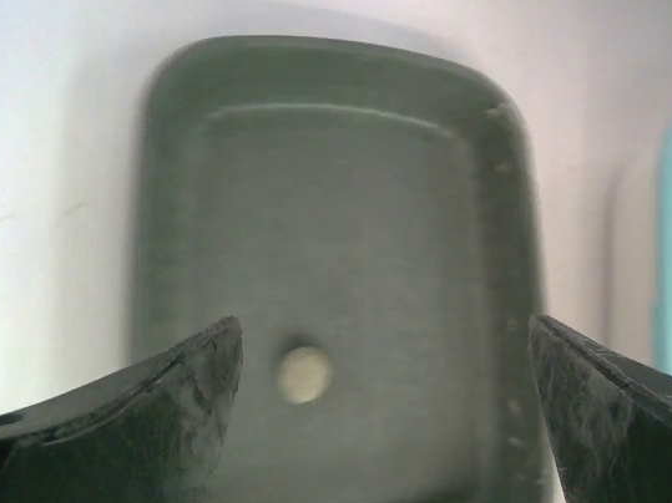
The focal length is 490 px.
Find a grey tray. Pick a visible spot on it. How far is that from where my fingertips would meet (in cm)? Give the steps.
Where the fingertips would meet: at (384, 329), depth ≈ 14.9 cm
Grey tray: at (336, 196), depth ≈ 36.2 cm
Ahead = object depth - fingertip depth = 36.2 - 14.9 = 21.3 cm
Right of the fingertips ≈ -3.9 cm
Down from the fingertips ≈ -7.3 cm
Total distance = sqrt(ahead^2 + right^2 + down^2) = sqrt(21.3^2 + (-3.9)^2 + (-7.3)^2) = 22.9 cm
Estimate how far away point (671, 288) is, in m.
0.33
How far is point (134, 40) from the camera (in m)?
0.34
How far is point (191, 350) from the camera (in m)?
0.12
